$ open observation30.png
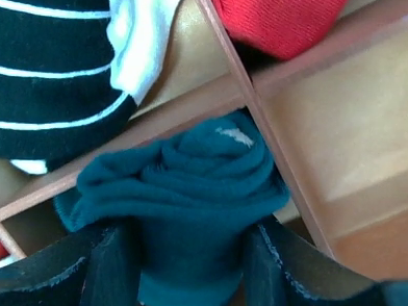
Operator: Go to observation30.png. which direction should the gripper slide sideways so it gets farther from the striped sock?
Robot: right
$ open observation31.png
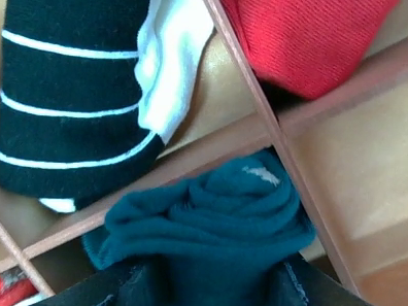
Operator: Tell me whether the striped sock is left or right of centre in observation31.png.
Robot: left
